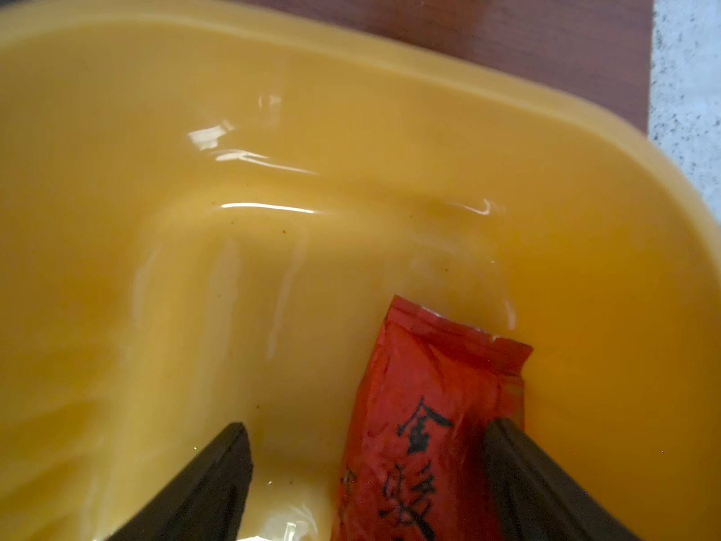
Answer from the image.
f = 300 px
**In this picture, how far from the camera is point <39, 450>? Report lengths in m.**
0.081 metres

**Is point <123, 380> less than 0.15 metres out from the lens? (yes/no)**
Yes

